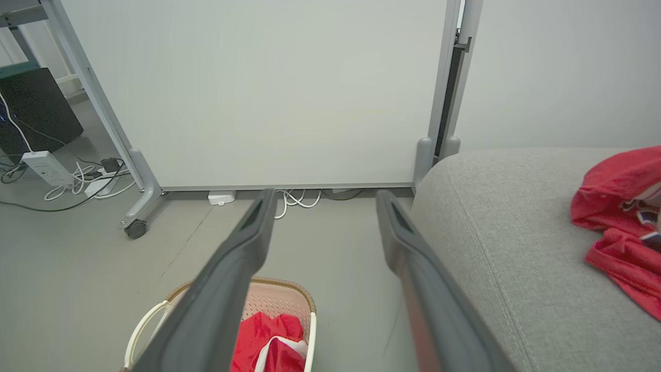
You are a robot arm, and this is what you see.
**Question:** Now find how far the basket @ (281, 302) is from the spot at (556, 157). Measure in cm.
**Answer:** 55.6 cm

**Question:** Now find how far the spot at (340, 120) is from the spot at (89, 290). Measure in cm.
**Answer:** 85.7 cm

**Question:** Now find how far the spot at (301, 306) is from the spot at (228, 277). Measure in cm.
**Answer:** 46.7 cm

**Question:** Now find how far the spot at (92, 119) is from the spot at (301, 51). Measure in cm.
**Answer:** 228.3 cm

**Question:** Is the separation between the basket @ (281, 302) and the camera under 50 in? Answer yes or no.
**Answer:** yes

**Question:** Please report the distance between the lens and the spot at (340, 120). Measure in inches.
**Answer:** 28.8 in

